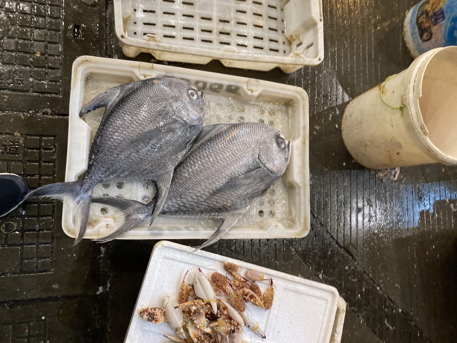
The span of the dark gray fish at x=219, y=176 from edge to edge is 21.2 centimeters.
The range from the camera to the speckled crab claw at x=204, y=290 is 79.6 centimeters.
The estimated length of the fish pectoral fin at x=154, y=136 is 15.1 centimeters.
